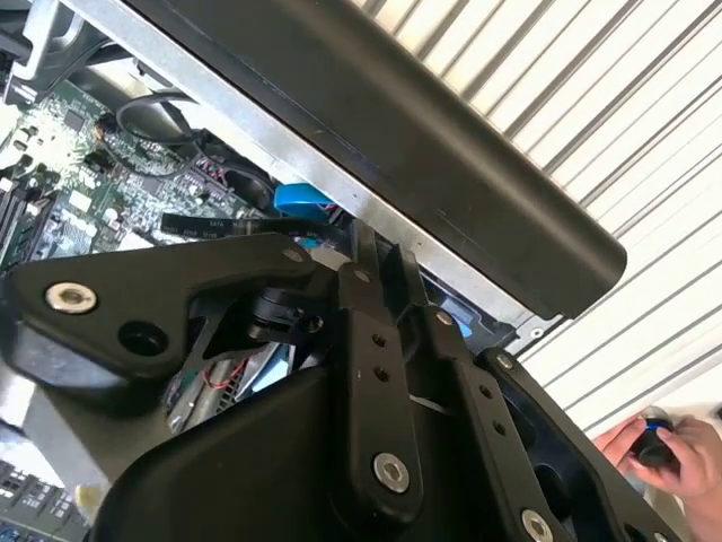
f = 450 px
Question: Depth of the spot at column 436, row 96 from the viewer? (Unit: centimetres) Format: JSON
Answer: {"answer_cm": 13.7}

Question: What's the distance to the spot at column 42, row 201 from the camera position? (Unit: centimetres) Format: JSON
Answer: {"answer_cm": 30.9}

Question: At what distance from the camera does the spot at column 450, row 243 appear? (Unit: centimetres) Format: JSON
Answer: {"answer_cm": 15.6}

